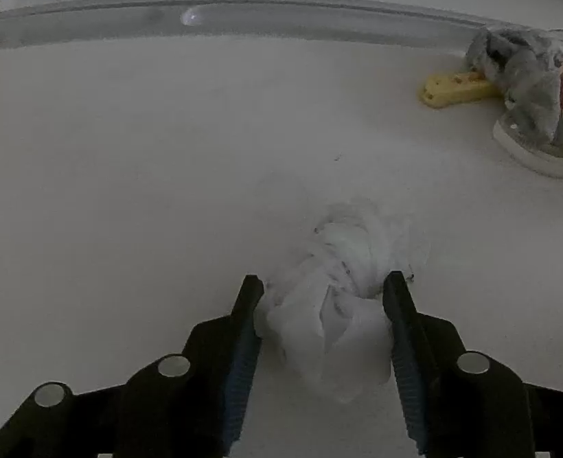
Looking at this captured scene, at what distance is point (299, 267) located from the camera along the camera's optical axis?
0.12 meters

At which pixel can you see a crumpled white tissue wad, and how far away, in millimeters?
(342, 279), 117 millimeters

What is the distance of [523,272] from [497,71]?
113 mm

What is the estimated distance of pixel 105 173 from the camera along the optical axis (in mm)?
179

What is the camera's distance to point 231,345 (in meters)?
0.09

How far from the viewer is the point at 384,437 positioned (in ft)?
0.39

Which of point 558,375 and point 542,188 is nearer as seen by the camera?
point 558,375

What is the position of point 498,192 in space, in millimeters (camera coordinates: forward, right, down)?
(177, 101, -15)

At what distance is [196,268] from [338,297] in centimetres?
6.3

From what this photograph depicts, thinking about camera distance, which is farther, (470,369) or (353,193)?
(353,193)

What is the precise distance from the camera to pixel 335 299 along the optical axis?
111 millimetres

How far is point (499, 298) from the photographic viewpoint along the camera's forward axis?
146mm

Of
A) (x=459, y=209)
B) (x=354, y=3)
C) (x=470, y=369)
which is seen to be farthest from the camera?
(x=354, y=3)

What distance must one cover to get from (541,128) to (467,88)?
0.154 ft

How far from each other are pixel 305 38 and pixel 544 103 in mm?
145

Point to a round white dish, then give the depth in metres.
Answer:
(535, 154), 0.179 metres

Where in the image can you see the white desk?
(44, 176)

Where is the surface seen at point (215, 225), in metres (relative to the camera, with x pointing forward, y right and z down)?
(0.165, -0.026, -0.001)

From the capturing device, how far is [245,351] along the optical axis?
0.09 metres

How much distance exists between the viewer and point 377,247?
0.408ft
